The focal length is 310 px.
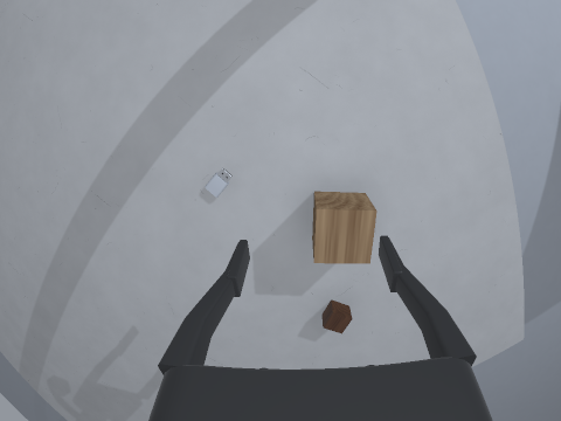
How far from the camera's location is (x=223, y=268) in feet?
1.22

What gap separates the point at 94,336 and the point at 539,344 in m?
2.26

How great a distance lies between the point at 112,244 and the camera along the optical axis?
0.37 m

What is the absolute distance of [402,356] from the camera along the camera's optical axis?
41.1cm

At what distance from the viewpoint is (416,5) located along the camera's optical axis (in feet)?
0.82

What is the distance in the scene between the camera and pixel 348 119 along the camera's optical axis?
30.1 cm

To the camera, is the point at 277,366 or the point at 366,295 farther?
the point at 277,366

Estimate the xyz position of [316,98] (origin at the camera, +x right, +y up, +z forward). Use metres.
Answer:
(0.035, 0.113, 0.296)

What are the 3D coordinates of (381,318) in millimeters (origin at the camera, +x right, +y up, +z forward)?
(136, -148, 385)

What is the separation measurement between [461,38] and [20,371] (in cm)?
114.9

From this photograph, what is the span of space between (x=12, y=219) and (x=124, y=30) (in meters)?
0.36

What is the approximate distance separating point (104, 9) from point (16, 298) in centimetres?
54.5

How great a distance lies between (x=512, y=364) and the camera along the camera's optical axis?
4.589ft

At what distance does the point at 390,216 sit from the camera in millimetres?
334

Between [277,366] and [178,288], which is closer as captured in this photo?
[178,288]

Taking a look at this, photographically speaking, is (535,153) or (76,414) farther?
(535,153)

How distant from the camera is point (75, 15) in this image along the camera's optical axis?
27.1 centimetres
